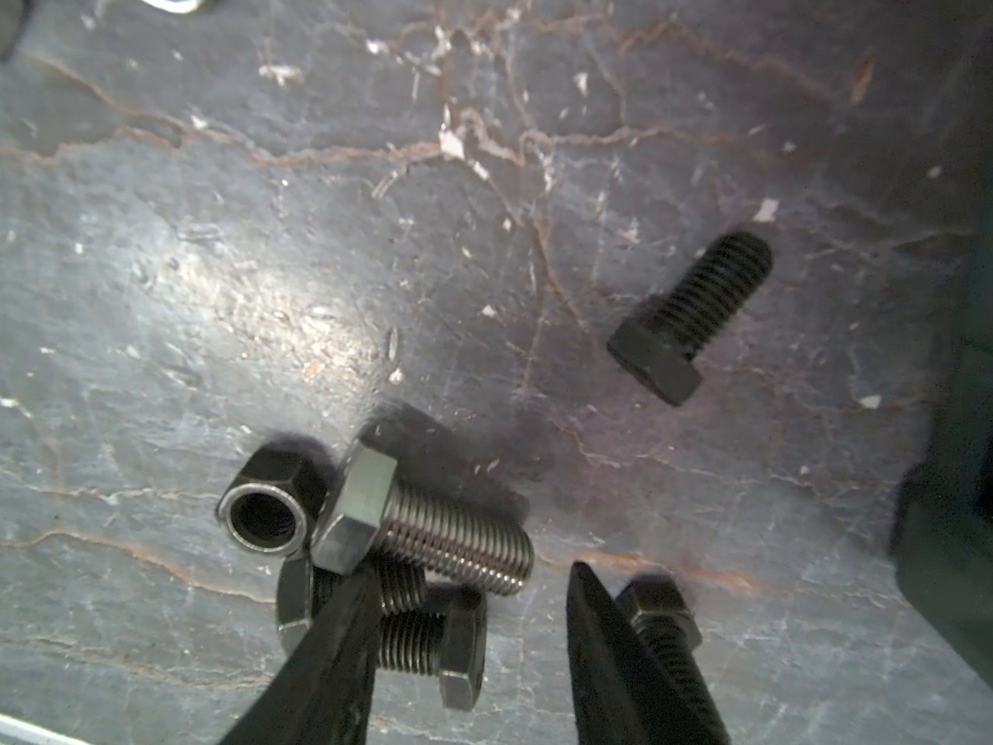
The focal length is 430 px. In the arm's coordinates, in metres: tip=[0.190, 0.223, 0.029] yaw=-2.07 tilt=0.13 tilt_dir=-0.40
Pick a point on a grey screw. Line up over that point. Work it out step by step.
Grey screw: at (429, 531)
Spot straight below the gripper: (468, 575)
Error right in the image ≈ -0.008 m
Error up in the image ≈ 0.011 m
Image right, in the arm's axes = (cos(yaw), sin(yaw)) = (cos(-2.07), sin(-2.07)) = (-0.479, -0.878)
Image up, in the arm's axes = (-sin(yaw), cos(yaw)) = (0.878, -0.479)
Move = error right × image right + error up × image up = -0.008 × (-0.479, -0.878) + 0.011 × (0.878, -0.479) = (0.013, 0.002) m
Target = tip + move = (0.190, 0.223) + (0.013, 0.002) = (0.203, 0.225) m
Length of the move = √(0.013² + 0.002²) = 0.013 m
Lined up before moving (within 0.02 m)? 0.013 < 0.02, so yes
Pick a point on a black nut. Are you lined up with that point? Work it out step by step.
Black nut: at (272, 501)
Spot straight below the gripper: (468, 575)
Error right in the image ≈ -0.046 m
Error up in the image ≈ 0.014 m
Image right, in the arm's axes = (cos(yaw), sin(yaw)) = (cos(-2.07), sin(-2.07)) = (-0.479, -0.878)
Image up, in the arm's axes = (-sin(yaw), cos(yaw)) = (0.878, -0.479)
Move = error right × image right + error up × image up = -0.046 × (-0.479, -0.878) + 0.014 × (0.878, -0.479) = (0.034, 0.034) m
Target = tip + move = (0.190, 0.223) + (0.034, 0.034) = (0.224, 0.257) m
Length of the move = √(0.034² + 0.034²) = 0.048 m
Lined up (within 0.02 m)? 0.048 ≥ 0.02, so no
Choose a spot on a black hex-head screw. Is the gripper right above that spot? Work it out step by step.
Black hex-head screw: at (701, 312)
Spot straight below the gripper: (468, 575)
Error right in the image ≈ 0.044 m
Error up in the image ≈ 0.058 m
Image right, in the arm's axes = (cos(yaw), sin(yaw)) = (cos(-2.07), sin(-2.07)) = (-0.479, -0.878)
Image up, in the arm's axes = (-sin(yaw), cos(yaw)) = (0.878, -0.479)
Move = error right × image right + error up × image up = 0.044 × (-0.479, -0.878) + 0.058 × (0.878, -0.479) = (0.030, -0.066) m
Target = tip + move = (0.190, 0.223) + (0.030, -0.066) = (0.220, 0.157) m
Length of the move = √(0.030² + (-0.066)²) = 0.072 m
Lined up (within 0.02 m)? 0.072 ≥ 0.02, so no
